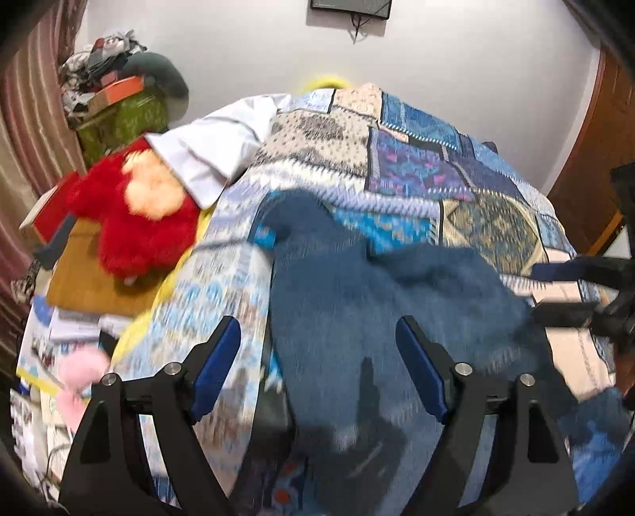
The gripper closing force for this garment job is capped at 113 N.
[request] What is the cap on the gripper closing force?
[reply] 113 N
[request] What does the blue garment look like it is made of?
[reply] It looks like denim fabric.
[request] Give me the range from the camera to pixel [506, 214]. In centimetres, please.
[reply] Maybe 33.3 cm.
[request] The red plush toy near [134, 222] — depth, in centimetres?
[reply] It's about 26.9 cm away.
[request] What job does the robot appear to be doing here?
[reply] It appears to be handling or folding a garment on a bed.
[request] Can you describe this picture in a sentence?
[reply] Two dark grippers with blue pads reach toward a blue garment spread on a patchwork-covered bed, with a red plush toy and assorted clutter to the left.
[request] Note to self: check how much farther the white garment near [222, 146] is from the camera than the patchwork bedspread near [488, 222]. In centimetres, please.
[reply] The gap is 7.8 cm.
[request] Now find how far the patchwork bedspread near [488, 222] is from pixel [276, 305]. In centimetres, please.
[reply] Best guess: 36.2 cm.
